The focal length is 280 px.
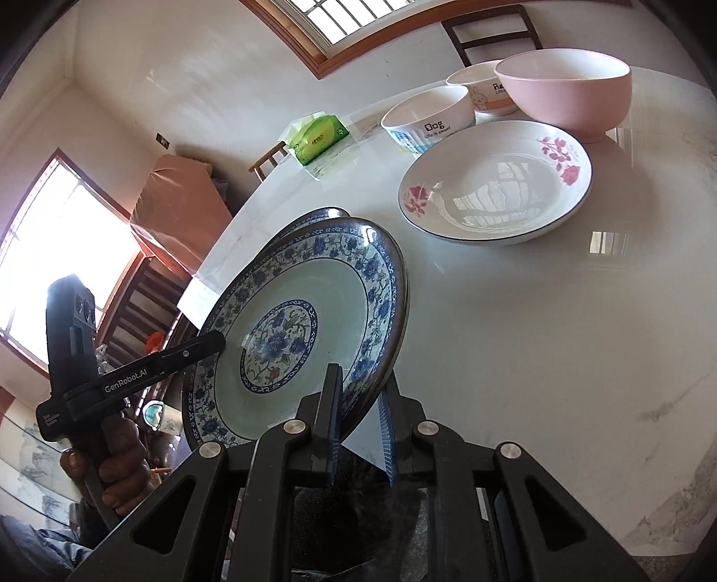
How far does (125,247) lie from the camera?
206.6 centimetres

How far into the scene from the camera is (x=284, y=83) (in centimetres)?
109.6

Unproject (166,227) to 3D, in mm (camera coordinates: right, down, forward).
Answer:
(-1567, -630, 1796)

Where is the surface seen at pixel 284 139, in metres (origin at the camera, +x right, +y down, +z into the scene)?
(-0.171, -0.387, 0.543)

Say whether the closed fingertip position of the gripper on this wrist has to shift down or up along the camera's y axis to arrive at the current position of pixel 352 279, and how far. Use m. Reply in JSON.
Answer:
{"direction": "up", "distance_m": 0.052}

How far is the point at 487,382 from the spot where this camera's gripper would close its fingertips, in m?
0.069

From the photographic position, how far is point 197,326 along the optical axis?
430 millimetres

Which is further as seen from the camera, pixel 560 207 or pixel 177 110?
pixel 177 110

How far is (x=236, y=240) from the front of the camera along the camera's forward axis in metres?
0.551

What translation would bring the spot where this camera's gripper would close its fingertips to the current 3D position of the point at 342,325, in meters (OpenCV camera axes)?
(-0.010, -0.024, 0.033)

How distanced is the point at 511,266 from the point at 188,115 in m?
2.408

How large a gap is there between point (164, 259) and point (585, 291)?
9.056 feet

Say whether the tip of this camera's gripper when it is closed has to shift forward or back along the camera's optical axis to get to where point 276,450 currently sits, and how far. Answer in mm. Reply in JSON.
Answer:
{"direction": "back", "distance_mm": 64}

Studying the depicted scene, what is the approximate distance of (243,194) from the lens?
88.33 inches

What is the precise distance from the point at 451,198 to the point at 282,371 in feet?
0.655

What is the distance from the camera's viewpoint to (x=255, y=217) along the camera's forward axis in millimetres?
557

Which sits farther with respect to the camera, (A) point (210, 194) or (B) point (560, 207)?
(A) point (210, 194)

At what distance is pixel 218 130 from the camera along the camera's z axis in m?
1.563

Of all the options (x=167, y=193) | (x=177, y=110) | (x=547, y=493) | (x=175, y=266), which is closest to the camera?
(x=547, y=493)

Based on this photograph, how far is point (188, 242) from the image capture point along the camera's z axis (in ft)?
6.210

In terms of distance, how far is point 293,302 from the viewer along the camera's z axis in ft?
0.662

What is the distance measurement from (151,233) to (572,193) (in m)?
2.543

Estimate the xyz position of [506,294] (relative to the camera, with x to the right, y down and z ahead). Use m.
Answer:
(0.091, -0.006, 0.152)

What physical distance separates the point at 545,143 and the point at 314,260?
0.230 m

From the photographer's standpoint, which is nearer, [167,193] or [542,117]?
[542,117]

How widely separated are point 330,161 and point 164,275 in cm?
264.7

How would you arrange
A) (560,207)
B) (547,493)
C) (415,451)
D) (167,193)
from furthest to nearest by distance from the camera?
(167,193)
(560,207)
(415,451)
(547,493)
